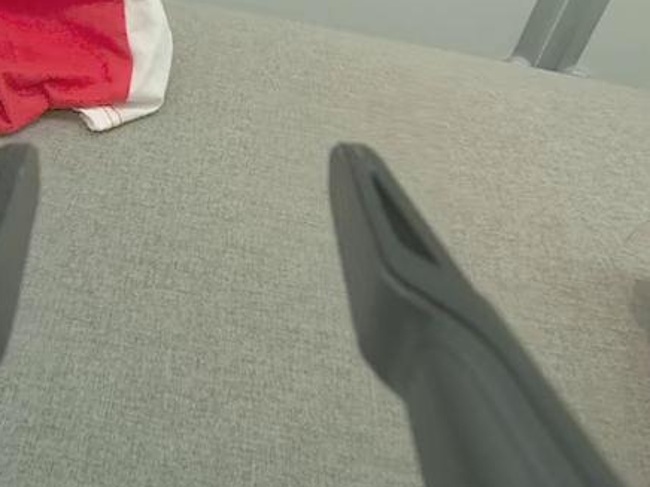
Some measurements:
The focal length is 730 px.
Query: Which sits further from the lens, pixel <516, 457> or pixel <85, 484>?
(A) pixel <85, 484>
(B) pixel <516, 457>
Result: (A) pixel <85, 484>
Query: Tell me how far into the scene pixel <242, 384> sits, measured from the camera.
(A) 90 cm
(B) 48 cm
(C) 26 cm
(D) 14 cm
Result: (C) 26 cm
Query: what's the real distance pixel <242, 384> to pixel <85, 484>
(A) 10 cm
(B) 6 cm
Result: (B) 6 cm
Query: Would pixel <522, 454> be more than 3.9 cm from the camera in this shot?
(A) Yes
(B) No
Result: (A) Yes
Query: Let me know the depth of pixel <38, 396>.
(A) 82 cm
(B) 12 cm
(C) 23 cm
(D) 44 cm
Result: (C) 23 cm
